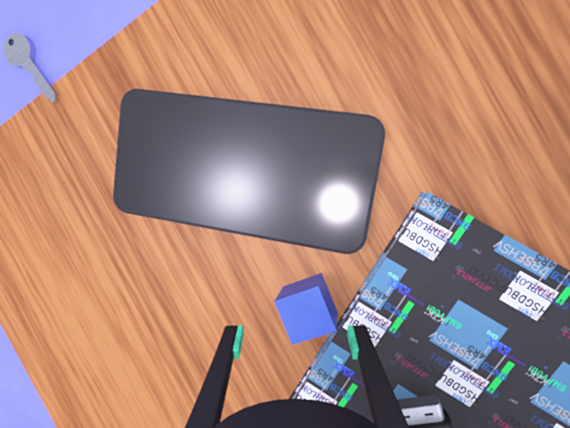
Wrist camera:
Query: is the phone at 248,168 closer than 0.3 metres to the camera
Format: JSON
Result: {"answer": true}
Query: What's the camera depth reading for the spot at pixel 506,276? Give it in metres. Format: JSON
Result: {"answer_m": 0.143}
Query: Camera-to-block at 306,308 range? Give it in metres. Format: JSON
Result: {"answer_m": 0.150}
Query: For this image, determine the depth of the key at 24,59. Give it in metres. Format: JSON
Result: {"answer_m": 0.188}
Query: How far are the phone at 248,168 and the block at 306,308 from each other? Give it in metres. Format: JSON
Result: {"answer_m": 0.076}
